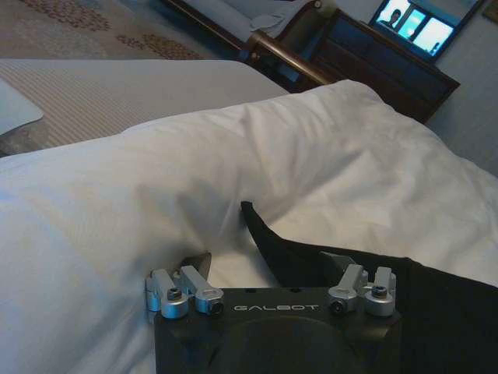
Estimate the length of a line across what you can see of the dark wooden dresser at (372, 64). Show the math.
Real size ≈ 112.8 cm
Edges: (322, 35), (440, 104)
Apparent size = sqrt((440 - 322)^2 + (104 - 35)^2) = 137 px
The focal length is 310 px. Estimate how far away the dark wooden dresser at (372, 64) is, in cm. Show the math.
Distance = focal length * real size / apparent size = 310 * 112.8 / 137 = 255.2 cm
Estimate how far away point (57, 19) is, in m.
1.925
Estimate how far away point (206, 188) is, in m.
0.207
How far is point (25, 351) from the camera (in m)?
0.104
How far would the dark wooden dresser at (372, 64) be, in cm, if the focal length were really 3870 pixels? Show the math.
Distance = focal length * real size / apparent size = 3870 * 112.8 / 137 = 3186.4 cm
